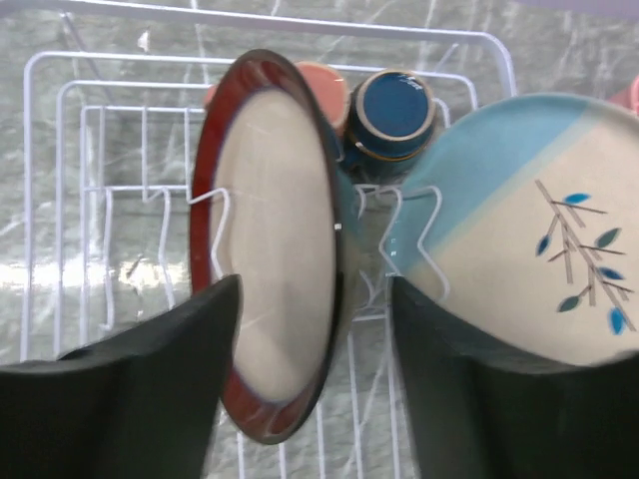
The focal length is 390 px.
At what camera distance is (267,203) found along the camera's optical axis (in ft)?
0.715

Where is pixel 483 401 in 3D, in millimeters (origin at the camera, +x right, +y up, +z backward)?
(25, -26, -62)

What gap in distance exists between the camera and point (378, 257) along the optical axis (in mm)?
348

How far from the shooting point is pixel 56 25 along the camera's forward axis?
0.311 m

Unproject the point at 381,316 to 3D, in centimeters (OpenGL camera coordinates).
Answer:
(4.8, -6.9, -34.3)

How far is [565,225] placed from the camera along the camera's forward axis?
215 millimetres

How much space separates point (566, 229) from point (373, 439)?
8.94 inches

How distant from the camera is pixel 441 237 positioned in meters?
0.278

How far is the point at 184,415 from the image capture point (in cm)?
9.6

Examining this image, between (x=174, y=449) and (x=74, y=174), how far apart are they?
283mm

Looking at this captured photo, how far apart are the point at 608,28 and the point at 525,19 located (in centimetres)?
11.1

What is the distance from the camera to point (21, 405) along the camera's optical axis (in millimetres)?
49

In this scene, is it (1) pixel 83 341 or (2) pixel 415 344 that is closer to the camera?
(2) pixel 415 344

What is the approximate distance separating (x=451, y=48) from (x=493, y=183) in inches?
7.88

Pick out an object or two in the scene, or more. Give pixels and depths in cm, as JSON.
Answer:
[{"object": "dark blue mug", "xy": [389, 115], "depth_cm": 25.4}, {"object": "maroon-rimmed plate", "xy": [270, 249], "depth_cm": 21.6}, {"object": "orange dish", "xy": [323, 78], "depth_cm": 23.3}, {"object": "cream-and-light-blue plate", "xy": [530, 230], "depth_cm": 23.0}]

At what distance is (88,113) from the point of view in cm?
30.9

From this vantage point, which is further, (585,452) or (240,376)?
(240,376)

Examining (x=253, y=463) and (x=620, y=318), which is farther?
(x=253, y=463)
